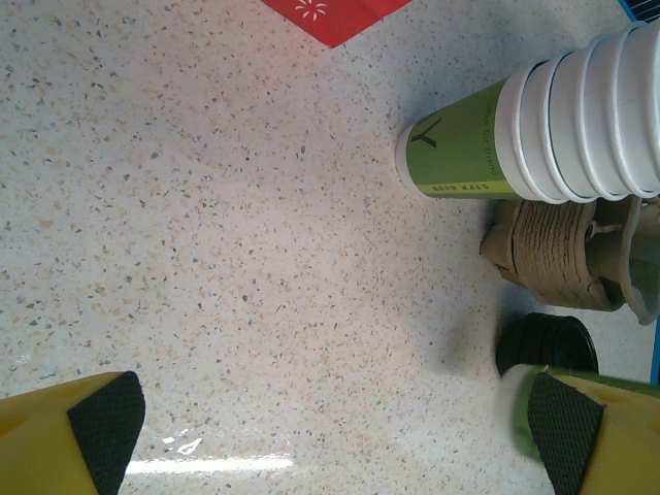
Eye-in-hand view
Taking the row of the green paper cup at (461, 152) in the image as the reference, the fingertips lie below it.
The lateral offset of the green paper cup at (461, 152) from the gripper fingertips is 8 cm right.
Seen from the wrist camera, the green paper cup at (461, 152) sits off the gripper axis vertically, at 1 cm up.
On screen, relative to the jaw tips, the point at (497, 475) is lower.
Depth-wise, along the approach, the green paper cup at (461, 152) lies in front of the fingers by 19 cm.
